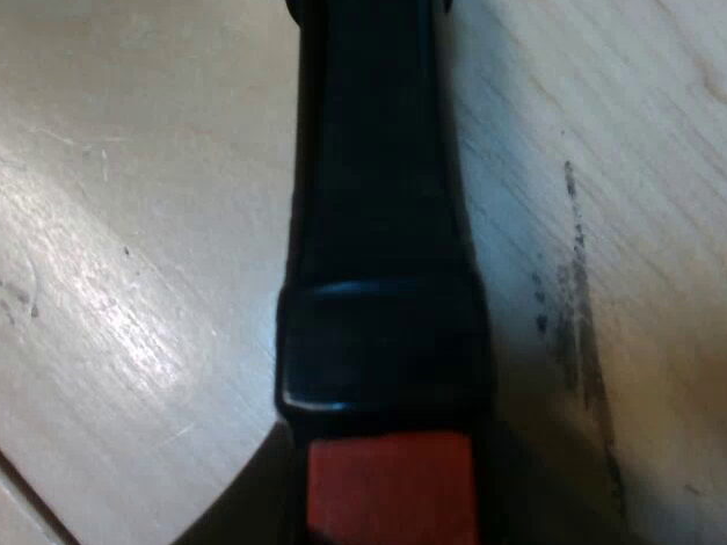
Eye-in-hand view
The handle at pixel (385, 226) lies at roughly 92 mm from the camera.
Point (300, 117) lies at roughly 102 mm from the camera.
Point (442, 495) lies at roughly 84 mm from the camera.
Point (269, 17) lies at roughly 141 mm from the camera.
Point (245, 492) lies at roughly 80 mm from the camera.
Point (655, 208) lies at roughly 133 mm from the camera.
